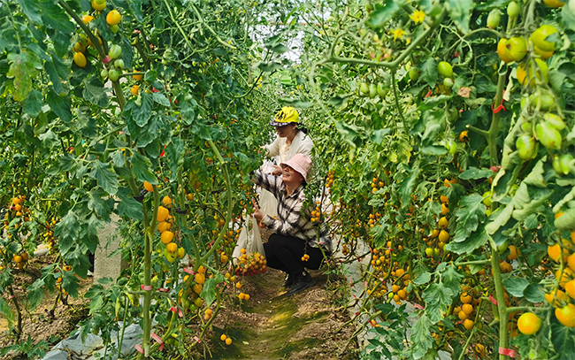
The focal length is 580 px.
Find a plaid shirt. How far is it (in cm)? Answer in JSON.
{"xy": [291, 213], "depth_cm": 415.9}
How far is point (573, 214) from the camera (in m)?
1.577
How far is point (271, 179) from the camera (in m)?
4.204
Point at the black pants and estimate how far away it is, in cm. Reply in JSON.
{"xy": [291, 254], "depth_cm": 417.4}
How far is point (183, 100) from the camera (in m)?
2.085
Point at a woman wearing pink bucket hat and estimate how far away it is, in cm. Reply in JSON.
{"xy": [292, 225], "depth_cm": 416.3}
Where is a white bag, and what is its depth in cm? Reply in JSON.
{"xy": [249, 250], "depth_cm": 414.6}
